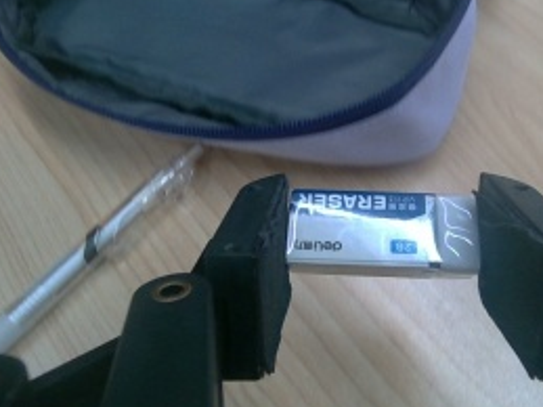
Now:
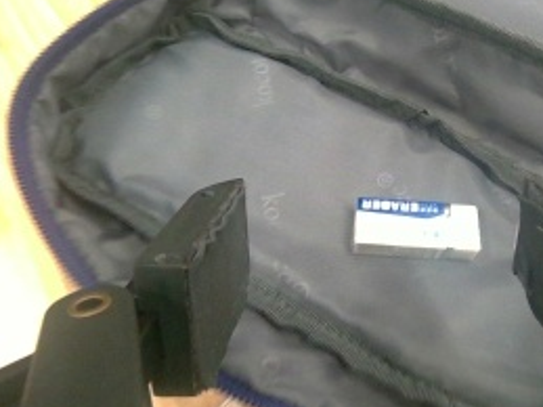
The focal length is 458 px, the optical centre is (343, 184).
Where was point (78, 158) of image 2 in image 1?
[36, 40]
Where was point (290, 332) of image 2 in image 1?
[199, 116]
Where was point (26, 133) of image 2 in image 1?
out of view
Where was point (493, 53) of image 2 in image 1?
out of view
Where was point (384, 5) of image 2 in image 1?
out of view
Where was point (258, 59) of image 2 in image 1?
out of view
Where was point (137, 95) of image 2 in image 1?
out of view
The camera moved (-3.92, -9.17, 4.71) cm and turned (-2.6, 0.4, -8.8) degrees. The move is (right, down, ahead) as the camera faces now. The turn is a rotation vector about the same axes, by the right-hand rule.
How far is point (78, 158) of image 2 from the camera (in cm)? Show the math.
Same point in image 1: (36, 40)
Lens distortion: small
With the camera's turn undone = (36, 40) rotated by (2.6, -0.4, 8.8) degrees = (54, -31)
Shift in y = -31 - 158 = -189 px
Pixels from centre = -31 - 184 = -215 px
Depth = (focal length * move down - pixels from centre * move ahead) / shift = (458 * (-9.17) - (-215) * 4.71) / (-189) = (-4199.86 - (-1012.65)) / (-189) = -3187.21 / (-189) = 16.9 cm
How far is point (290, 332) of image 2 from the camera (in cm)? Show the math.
Same point in image 1: (199, 116)
Lens distortion: small
With the camera's turn undone = (199, 116) rotated by (2.6, -0.4, 8.8) degrees = (208, 73)
Shift in y = 73 - 332 = -259 px
Pixels from centre = 73 - 184 = -111 px
Depth = (focal length * move down - pixels from centre * move ahead) / shift = (458 * (-9.17) - (-111) * 4.71) / (-259) = (-4199.86 - (-522.81)) / (-259) = -3677.05 / (-259) = 14.2 cm
